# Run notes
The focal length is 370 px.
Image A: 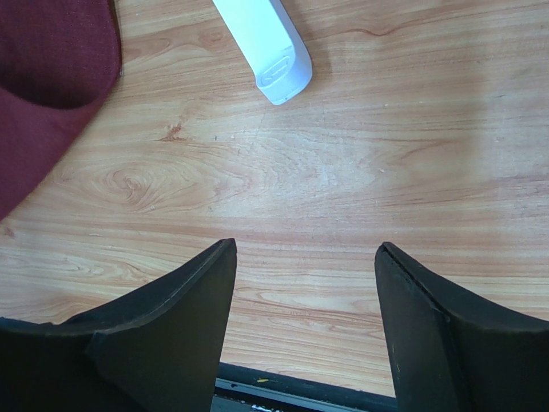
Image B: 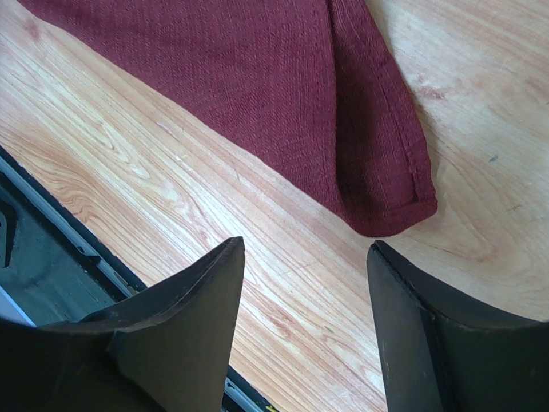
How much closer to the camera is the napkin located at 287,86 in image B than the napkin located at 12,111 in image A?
16.0cm
